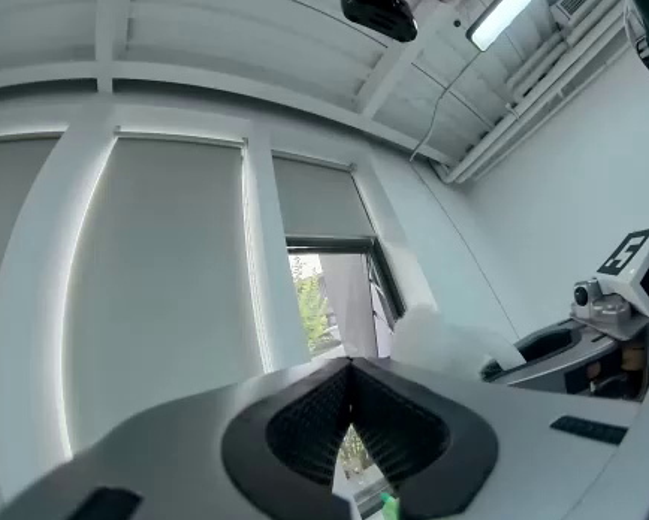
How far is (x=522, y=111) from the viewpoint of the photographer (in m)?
1.248

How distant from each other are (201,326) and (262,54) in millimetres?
1469

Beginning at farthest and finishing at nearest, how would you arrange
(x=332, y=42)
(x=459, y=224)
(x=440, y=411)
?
(x=459, y=224), (x=332, y=42), (x=440, y=411)

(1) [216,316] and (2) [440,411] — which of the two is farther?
(1) [216,316]

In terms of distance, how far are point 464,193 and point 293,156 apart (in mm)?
1899

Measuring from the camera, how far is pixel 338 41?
3.385 feet

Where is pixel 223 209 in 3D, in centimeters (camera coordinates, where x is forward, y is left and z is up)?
(104.5, 49.2, 23.9)

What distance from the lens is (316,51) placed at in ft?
3.519

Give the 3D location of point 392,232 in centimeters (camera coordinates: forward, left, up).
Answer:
(136.4, -42.5, 17.4)

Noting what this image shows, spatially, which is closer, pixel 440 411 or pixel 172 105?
pixel 440 411

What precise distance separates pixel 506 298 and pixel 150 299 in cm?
223.8

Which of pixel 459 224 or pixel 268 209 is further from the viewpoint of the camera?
pixel 459 224

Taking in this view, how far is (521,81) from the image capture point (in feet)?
3.945

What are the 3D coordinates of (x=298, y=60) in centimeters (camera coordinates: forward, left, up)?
(110.7, 18.8, 121.8)

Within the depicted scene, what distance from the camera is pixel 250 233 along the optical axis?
3.267 ft

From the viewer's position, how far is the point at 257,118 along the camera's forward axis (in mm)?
1207

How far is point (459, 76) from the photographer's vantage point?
1.298 meters

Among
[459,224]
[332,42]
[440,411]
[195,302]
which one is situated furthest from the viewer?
[459,224]

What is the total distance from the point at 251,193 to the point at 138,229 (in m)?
0.529

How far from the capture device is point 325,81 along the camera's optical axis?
1265 mm

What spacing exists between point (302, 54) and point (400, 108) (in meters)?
0.886

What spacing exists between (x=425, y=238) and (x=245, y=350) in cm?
118.0

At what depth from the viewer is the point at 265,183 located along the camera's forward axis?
39.12 inches
